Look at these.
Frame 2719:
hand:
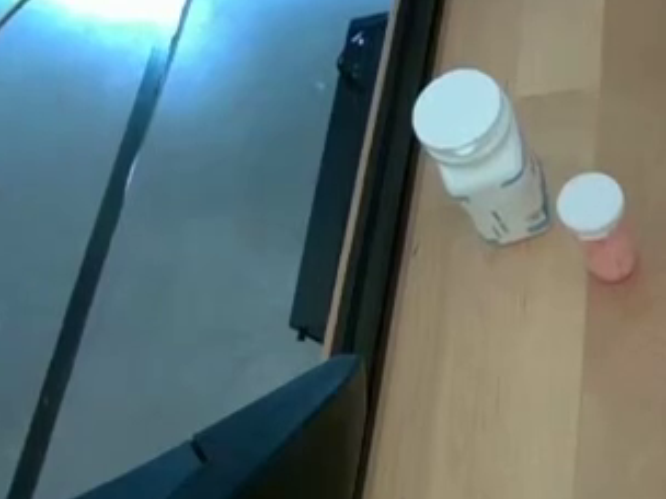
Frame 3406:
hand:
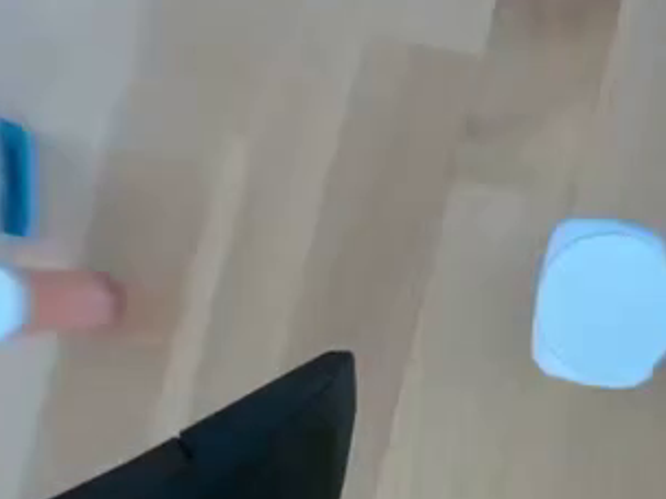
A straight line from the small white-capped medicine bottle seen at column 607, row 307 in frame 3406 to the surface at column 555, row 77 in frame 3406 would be 122 millimeters long.
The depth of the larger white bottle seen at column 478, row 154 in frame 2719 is 286 millimeters.
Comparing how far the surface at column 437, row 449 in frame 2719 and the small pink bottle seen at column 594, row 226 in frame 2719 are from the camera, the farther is the surface at column 437, row 449 in frame 2719.
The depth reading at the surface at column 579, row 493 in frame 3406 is 253 millimeters.
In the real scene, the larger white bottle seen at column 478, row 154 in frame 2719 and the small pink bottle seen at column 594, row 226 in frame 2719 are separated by 56 millimeters, point to point.
